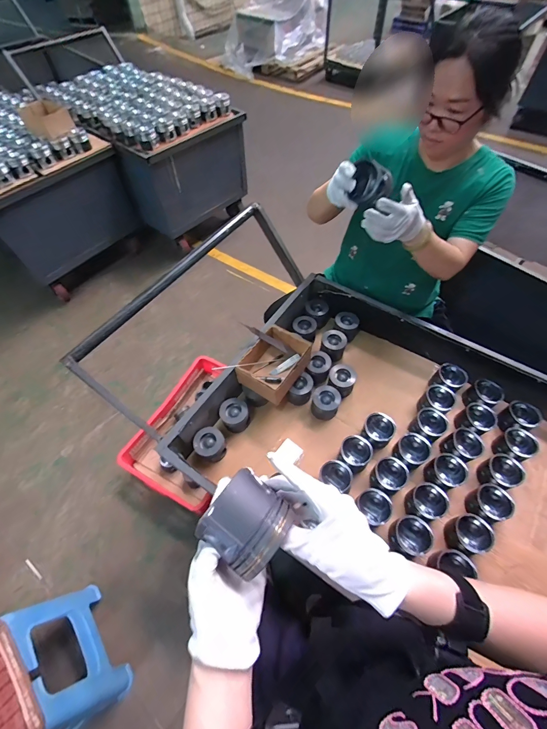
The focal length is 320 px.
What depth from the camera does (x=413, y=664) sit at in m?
0.307

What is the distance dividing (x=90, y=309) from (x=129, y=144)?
3.235 feet

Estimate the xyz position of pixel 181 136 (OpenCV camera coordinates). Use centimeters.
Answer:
(-46.9, -116.9, 166.0)

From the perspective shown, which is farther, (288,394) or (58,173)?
(58,173)

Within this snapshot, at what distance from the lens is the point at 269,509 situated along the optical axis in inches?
13.34

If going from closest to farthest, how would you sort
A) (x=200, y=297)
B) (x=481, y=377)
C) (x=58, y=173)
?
(x=481, y=377), (x=58, y=173), (x=200, y=297)

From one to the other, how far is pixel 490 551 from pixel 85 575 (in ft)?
4.509

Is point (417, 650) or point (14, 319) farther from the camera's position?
point (14, 319)

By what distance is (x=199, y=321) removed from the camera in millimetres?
2056

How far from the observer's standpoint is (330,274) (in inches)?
49.70

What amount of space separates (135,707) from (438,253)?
68.10 inches

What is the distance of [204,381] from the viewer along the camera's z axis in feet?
5.213

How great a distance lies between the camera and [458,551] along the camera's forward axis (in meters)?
0.743

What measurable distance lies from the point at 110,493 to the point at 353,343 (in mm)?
1212

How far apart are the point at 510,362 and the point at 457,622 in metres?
0.824

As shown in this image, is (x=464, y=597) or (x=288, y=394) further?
(x=288, y=394)

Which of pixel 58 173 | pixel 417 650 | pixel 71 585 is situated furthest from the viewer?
pixel 58 173

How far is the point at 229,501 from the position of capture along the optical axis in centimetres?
33.4

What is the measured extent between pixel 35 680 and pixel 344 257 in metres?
1.472

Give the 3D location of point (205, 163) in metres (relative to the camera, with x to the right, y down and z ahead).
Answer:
(-0.383, -1.135, 1.833)

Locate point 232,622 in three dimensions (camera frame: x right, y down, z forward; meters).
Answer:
(-0.039, 0.246, 0.309)

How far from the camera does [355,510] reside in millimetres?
348

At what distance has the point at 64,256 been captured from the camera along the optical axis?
6.136 ft
